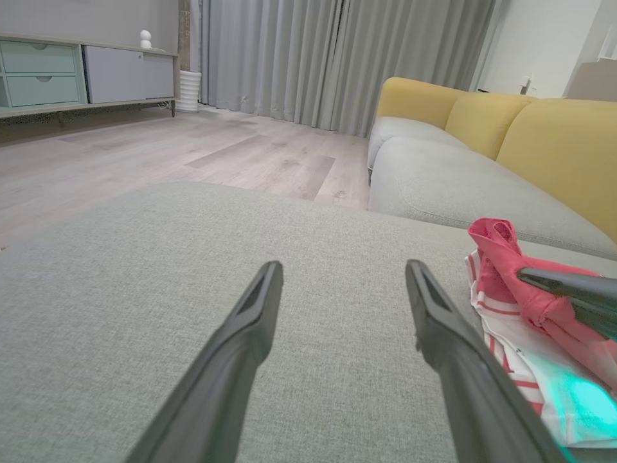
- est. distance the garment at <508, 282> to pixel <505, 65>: 2.96 m
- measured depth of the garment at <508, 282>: 0.22 m
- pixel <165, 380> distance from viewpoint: 0.20 m
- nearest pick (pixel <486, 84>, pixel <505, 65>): Pixel <505, 65>
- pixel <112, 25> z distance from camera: 2.45 m
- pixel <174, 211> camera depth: 0.40 m
